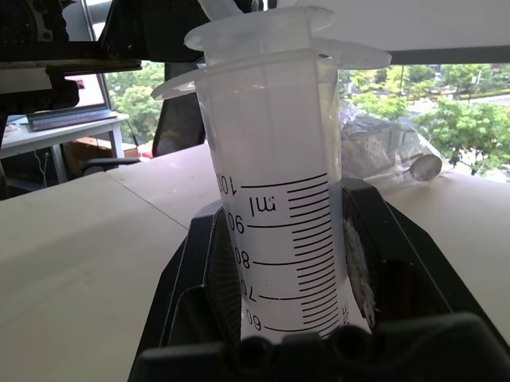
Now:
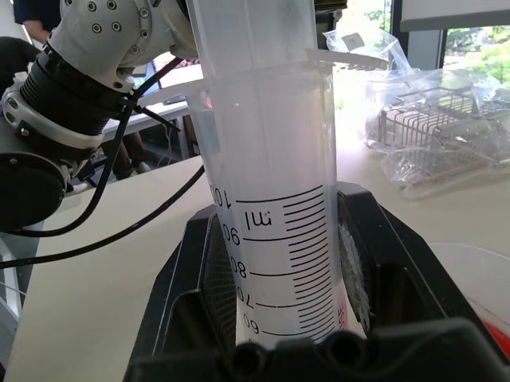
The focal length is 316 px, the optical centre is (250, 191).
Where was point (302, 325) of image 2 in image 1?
moved
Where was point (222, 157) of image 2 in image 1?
moved
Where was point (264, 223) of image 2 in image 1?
moved
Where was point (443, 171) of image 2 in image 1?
hidden
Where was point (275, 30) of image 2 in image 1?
moved
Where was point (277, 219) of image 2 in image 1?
moved
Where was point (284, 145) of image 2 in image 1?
moved
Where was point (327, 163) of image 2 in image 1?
moved
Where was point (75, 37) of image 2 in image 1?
out of view
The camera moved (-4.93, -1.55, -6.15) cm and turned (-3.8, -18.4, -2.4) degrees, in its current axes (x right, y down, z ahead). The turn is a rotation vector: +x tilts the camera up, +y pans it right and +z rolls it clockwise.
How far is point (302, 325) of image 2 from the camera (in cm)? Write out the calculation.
Match in image 1: it moved, so can't triangulate
Depth: about 8.6 cm
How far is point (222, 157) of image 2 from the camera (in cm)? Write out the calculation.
Match in image 1: it moved, so can't triangulate
Depth: about 7.5 cm
